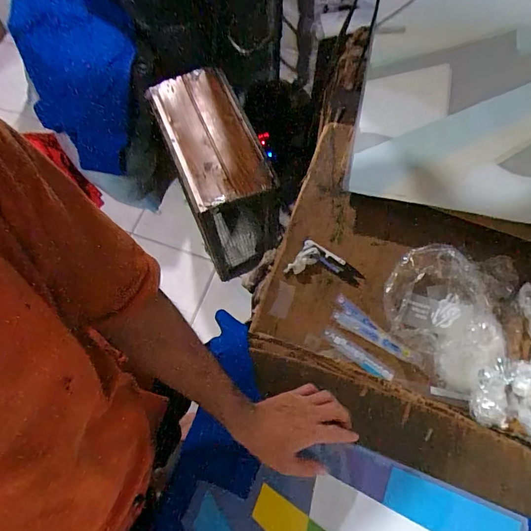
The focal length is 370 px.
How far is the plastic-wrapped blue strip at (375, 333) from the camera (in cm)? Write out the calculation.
Edges: (336, 299), (419, 365)
Physical size ≈ 18.0 cm
Size in the image = √((419 − 336)² + (365 − 299)²) = 106 px
Depth = focal length × physical size / size in the image = 370 × 18.0 / 106 = 62.8 cm
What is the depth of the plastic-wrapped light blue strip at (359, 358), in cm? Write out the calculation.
Edges: (324, 332), (393, 380)
Physical size ≈ 14.0 cm
Size in the image = √((393 − 324)² + (380 − 332)²) = 84 px
Depth = focal length × physical size / size in the image = 370 × 14.0 / 84 = 61.7 cm
